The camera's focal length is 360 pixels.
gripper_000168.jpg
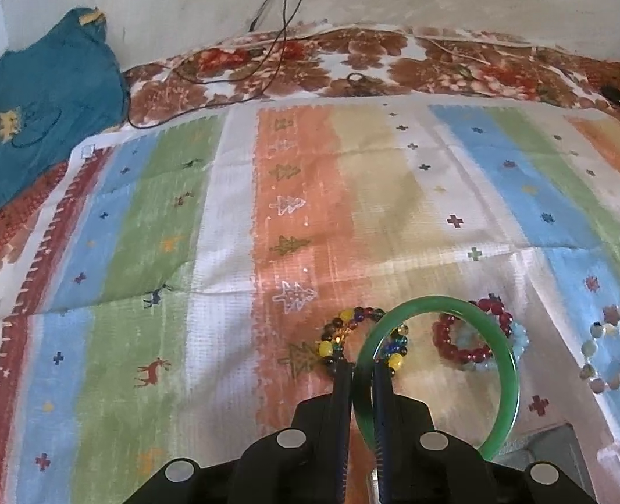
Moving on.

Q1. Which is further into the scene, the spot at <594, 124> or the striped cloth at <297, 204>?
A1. The spot at <594, 124>.

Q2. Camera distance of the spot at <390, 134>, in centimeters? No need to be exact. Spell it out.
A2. Fifty-four centimetres.

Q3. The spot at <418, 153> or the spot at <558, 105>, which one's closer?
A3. The spot at <418, 153>.

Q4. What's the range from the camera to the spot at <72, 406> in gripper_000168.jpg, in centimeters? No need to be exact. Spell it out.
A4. Twenty-seven centimetres.

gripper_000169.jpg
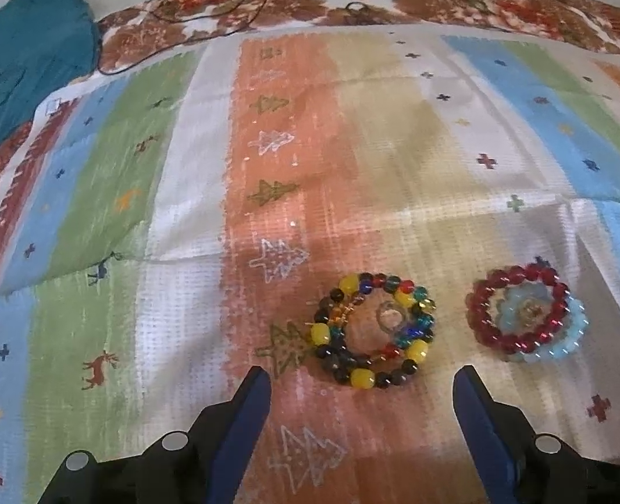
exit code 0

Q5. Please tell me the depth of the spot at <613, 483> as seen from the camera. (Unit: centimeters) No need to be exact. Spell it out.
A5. Five centimetres.

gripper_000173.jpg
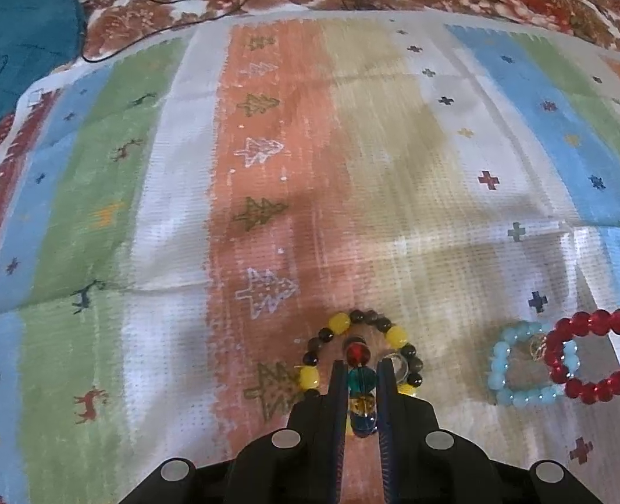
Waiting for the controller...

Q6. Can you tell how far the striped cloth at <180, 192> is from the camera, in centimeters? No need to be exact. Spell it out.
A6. Twenty-nine centimetres.

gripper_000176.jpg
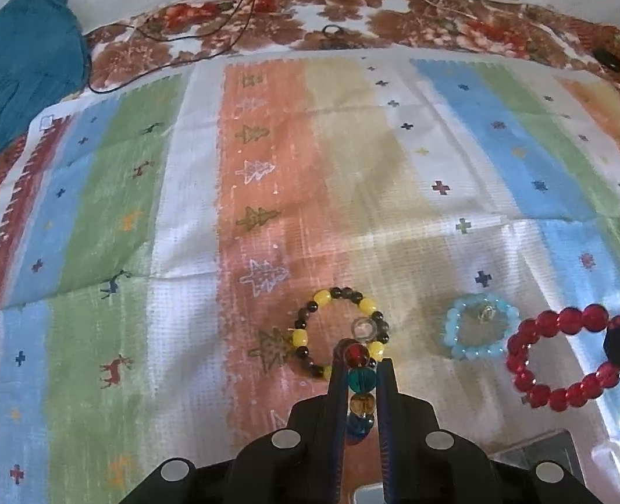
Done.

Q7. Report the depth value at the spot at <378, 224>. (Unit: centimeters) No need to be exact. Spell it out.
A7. Thirty-three centimetres.

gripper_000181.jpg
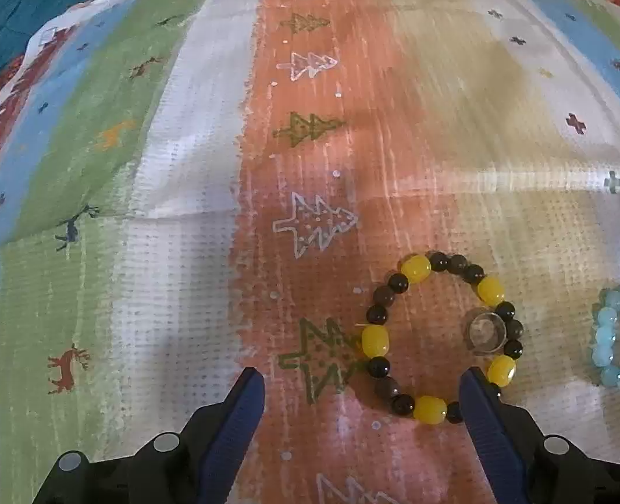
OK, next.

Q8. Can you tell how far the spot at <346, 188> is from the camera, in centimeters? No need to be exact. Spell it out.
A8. Nineteen centimetres.

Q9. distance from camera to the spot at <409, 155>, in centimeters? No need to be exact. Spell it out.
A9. Nineteen centimetres.

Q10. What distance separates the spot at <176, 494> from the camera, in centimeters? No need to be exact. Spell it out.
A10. Six centimetres.

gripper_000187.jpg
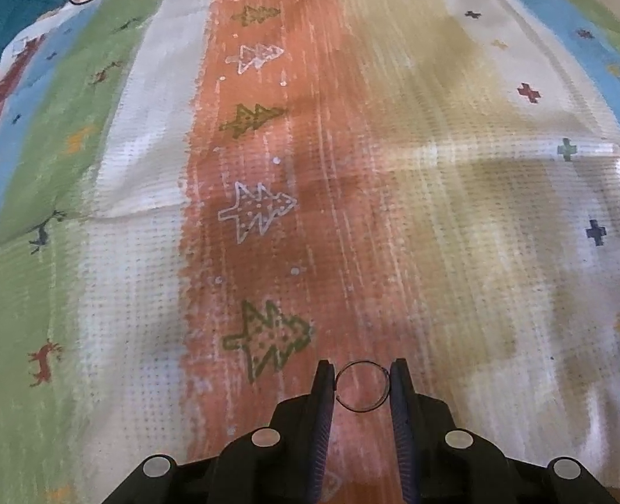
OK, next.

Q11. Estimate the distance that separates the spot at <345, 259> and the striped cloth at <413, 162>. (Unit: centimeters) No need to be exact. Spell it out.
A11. Seven centimetres.

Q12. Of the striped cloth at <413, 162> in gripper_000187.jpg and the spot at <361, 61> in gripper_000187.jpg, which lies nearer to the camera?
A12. The striped cloth at <413, 162> in gripper_000187.jpg.

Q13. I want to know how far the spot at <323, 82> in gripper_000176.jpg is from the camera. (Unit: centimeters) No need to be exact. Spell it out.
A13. Forty-nine centimetres.

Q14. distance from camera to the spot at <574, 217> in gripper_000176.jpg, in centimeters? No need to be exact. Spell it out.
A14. Thirty-four centimetres.

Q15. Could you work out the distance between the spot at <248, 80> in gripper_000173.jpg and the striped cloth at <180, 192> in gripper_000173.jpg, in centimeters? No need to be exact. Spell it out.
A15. Sixteen centimetres.

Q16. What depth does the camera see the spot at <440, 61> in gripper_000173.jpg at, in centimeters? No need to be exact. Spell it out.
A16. Thirty-eight centimetres.

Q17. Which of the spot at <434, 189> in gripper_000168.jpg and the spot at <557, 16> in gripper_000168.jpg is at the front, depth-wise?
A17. The spot at <434, 189> in gripper_000168.jpg.

